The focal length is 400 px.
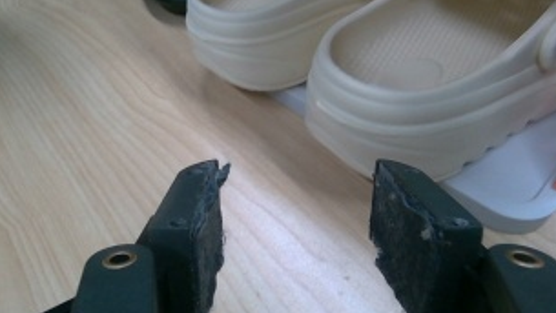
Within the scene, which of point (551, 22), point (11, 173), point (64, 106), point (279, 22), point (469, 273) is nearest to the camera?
point (469, 273)

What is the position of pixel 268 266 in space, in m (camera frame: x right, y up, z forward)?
(-0.004, -0.052, 0.187)

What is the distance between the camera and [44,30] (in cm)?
34.2

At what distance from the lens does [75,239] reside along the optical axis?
20.5 cm

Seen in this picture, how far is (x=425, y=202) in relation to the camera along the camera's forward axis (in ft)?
0.27

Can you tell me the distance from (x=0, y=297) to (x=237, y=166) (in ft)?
0.45

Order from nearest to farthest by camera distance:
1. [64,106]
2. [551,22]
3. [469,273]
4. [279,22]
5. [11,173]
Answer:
[469,273] < [551,22] < [279,22] < [11,173] < [64,106]

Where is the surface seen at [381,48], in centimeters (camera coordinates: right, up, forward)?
(5.4, 5.6, 21.0)

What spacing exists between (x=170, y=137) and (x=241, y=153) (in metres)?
0.05

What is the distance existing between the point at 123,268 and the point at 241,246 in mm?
132

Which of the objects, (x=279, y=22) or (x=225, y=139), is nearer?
(x=279, y=22)

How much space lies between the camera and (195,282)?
73 millimetres

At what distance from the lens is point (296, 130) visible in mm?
243

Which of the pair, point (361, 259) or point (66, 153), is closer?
point (361, 259)

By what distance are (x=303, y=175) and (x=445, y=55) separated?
0.10 m

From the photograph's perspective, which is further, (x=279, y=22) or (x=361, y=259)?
(x=279, y=22)

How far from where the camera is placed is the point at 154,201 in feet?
0.71

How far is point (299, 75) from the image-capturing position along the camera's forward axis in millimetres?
237

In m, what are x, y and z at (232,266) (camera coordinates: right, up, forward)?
(-0.022, -0.053, 0.188)

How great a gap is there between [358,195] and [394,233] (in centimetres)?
11.9

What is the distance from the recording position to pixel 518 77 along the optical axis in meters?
0.17

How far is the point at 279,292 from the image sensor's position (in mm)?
179

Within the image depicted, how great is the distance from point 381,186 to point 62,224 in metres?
0.18
